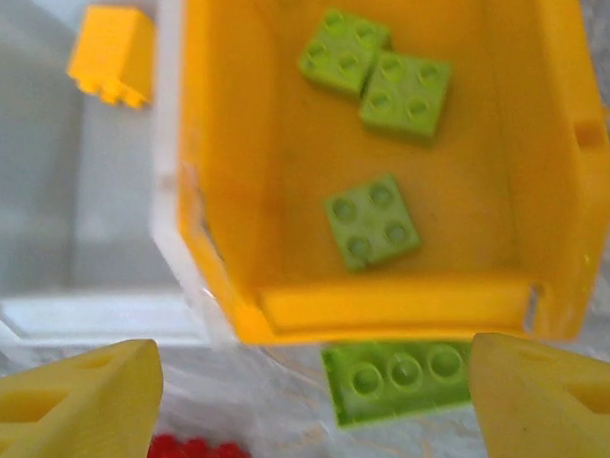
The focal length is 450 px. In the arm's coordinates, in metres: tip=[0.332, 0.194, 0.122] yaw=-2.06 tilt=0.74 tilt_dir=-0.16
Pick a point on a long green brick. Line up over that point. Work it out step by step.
Long green brick: pixel (400, 378)
Where the gripper would land: (371, 334)
Offset right in the picture ≈ 0.006 m
Offset up in the picture ≈ -0.018 m
Picture right, in the arm's axes = (cos(yaw), sin(yaw)) = (cos(-2.06), sin(-2.06)) = (-0.470, -0.883)
Picture up, in the arm's axes = (-sin(yaw), cos(yaw)) = (0.883, -0.470)
Move = offset right × picture right + offset up × picture up = 0.006 × (-0.470, -0.883) + (-0.018) × (0.883, -0.470) = (-0.019, 0.003) m
New position = tip + move = (0.332, 0.194) + (-0.019, 0.003) = (0.313, 0.197) m
Distance to move = √((-0.019)² + 0.003²) = 0.019 m
Lined up before the move (within 0.02 m)? 0.019 < 0.02, so yes
